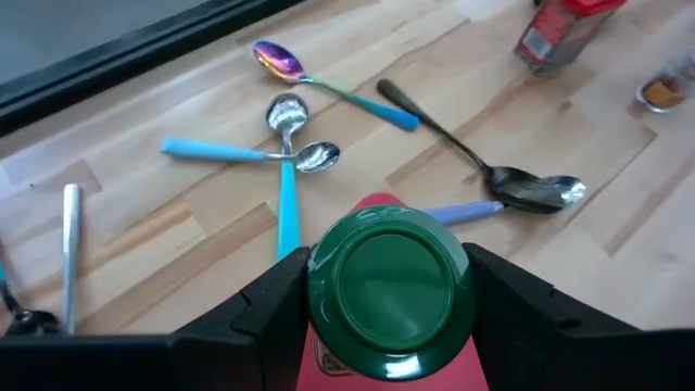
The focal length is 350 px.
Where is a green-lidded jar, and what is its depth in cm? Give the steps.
Position in the image: (388, 292)
Edges: (308, 300), (473, 285)
Span in the image = √((473 − 308)² + (300 − 285)²) = 166 px
True span ≈ 4.2 cm
Distance from the camera = focal length × true span / span in the image = 350 × 4.2 / 166 = 8.9 cm
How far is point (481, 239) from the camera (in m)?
0.297
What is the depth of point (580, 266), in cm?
29.3
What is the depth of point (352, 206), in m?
0.300
